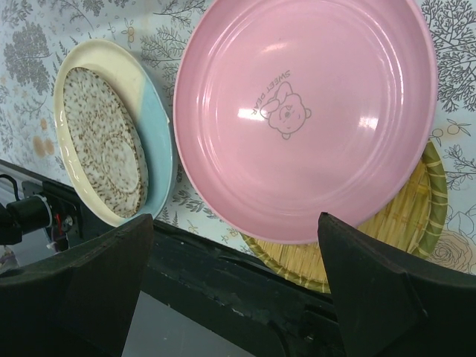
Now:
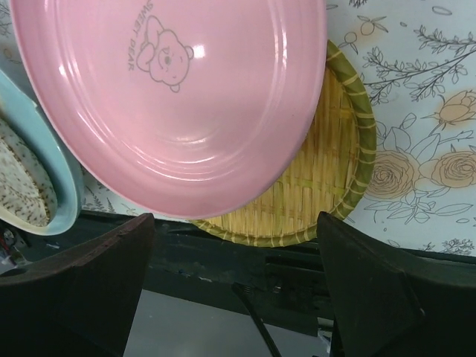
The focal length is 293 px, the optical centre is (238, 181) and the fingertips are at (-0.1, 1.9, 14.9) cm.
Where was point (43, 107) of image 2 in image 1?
[174, 125]
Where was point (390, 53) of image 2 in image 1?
[469, 152]
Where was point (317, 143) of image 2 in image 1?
[389, 207]
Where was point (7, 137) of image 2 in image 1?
[135, 139]
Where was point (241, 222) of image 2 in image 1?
[298, 261]
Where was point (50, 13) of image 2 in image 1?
[208, 59]
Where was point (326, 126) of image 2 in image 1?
[402, 196]
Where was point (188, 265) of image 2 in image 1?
[225, 294]
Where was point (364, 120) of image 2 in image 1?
[438, 198]
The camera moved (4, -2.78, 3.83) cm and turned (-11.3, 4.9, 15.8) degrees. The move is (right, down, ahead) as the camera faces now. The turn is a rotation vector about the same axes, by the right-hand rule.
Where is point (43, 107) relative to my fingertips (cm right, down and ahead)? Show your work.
Same point in image 1: (174, 125)
Lens distortion: small
Without the rotation = (174, 125) rotated by (11.3, -4.9, -15.8) degrees = (121, 86)
Disparity in x = 121 - 43 = 78 px
Pixels from centre = 121 - 238 = -117 px
Depth = (focal length * move right - pixels from centre * move ahead) / disparity = (293 * 4 - (-117) * 3.83) / 78 = (1172 - (-448.11)) / 78 = 1620.11 / 78 = 20.8 cm
Right of the camera ≈ -14.0 cm
Down from the camera ≈ -5.4 cm
Offset = (right, down, depth) - fingertips = (-14.0, -5.4, 20.8) - (-0.1, 1.9, 14.9) = (-13.9, -7.3, 5.9) cm
Would the fingertips close on that exact spot? no
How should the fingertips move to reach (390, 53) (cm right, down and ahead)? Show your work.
Same point in image 1: (469, 152)
Lens distortion: small
Without the rotation = (469, 152) rotated by (11.3, -4.9, -15.8) degrees = (419, 36)
Disparity in x = 419 - 390 = 29 px
Pixels from centre = 419 - 238 = 181 px
Depth = (focal length * move right - pixels from centre * move ahead) / disparity = (293 * 4 - 181 * 3.83) / 29 = (1172 - 693.23) / 29 = 478.77 / 29 = 16.5 cm
Right of the camera ≈ 8.8 cm
Down from the camera ≈ -7.3 cm
Offset = (right, down, depth) - fingertips = (8.8, -7.3, 16.5) - (-0.1, 1.9, 14.9) = (8.9, -9.2, 1.6) cm
Would the fingertips close on that exact spot? no
